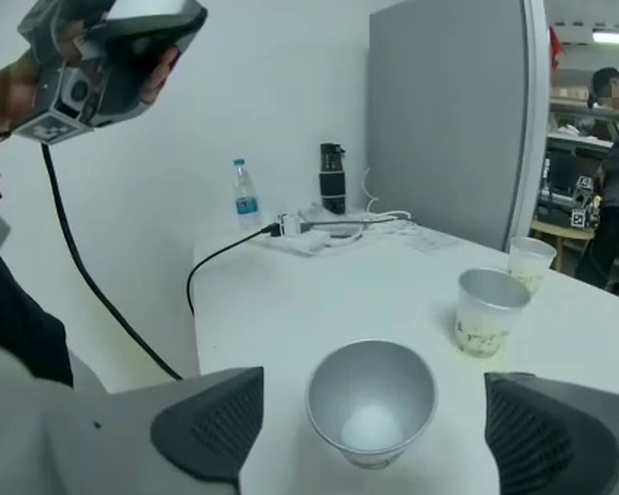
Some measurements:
From the camera, how far is the spot at pixel column 248, row 76?
A) 93.3 cm
B) 60.7 cm
B) 60.7 cm
From the camera, how far is the spot at pixel column 482, row 195?
A) 9.8 cm
B) 46.7 cm
C) 21.4 cm
D) 4.5 cm
B) 46.7 cm
From the camera, how far is the spot at pixel column 293, row 402?
A) 18.3 cm
B) 11.8 cm
A) 18.3 cm
